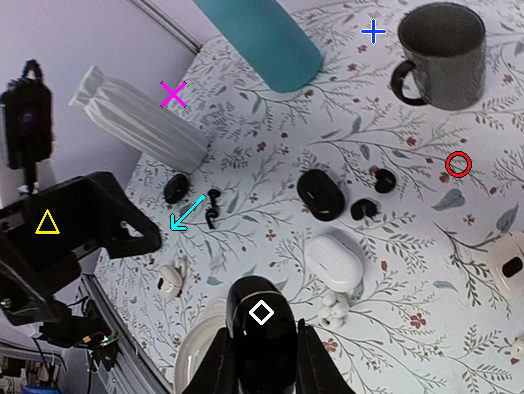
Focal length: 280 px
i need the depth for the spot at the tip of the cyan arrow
About 18.0 inches.

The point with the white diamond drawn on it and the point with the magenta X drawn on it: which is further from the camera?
The point with the magenta X drawn on it.

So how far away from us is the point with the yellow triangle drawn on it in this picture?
About 5.9 inches.

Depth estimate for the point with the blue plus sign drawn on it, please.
About 13.9 inches.

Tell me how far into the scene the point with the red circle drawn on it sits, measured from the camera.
About 9.0 inches.

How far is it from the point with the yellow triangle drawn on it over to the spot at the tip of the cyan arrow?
About 12.2 inches.

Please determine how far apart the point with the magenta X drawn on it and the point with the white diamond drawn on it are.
About 27.8 inches.

